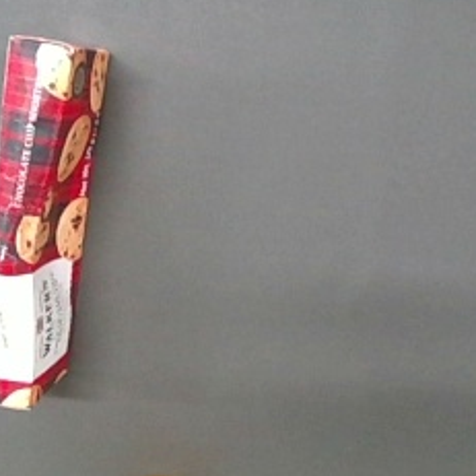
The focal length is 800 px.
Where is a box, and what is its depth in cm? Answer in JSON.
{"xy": [54, 89], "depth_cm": 46.5}
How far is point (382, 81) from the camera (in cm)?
54.4
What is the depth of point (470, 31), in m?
0.54
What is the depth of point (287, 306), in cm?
57.8
